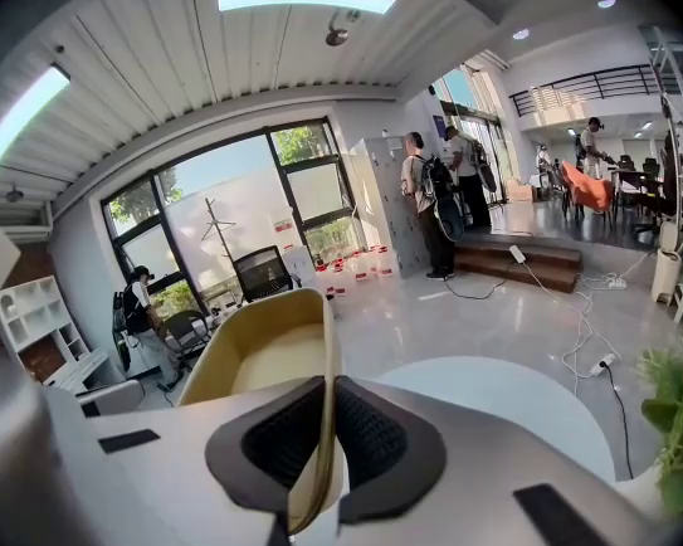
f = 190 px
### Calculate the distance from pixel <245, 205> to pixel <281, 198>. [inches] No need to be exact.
18 in.

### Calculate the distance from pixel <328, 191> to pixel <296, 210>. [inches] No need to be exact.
22 in.

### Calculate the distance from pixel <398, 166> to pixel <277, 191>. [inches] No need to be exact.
61 in.

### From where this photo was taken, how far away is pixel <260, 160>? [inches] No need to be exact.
87 in.

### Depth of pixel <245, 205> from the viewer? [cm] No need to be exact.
223 cm.

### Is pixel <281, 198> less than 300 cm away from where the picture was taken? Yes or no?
Yes.

